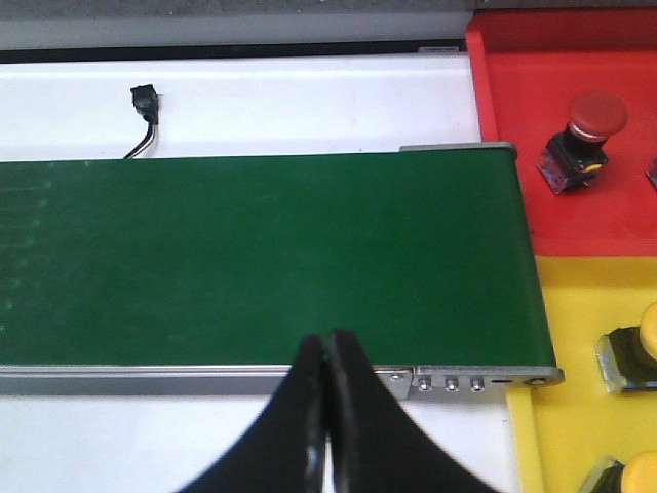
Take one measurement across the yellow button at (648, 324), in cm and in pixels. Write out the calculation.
Physical size: about 2.4 cm
Edge pixels: (648, 307), (648, 352)
Apparent size = 352 - 307 = 45 px
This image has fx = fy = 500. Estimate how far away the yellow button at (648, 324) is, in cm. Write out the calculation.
Depth = focal length * physical size / apparent size = 500 * 2.4 / 45 = 26.7 cm
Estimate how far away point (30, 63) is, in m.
0.523
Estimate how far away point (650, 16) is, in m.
0.433
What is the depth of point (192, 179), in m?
0.349
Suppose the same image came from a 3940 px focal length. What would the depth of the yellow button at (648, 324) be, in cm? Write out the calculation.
Depth = focal length * physical size / apparent size = 3940 * 2.4 / 45 = 210.1 cm
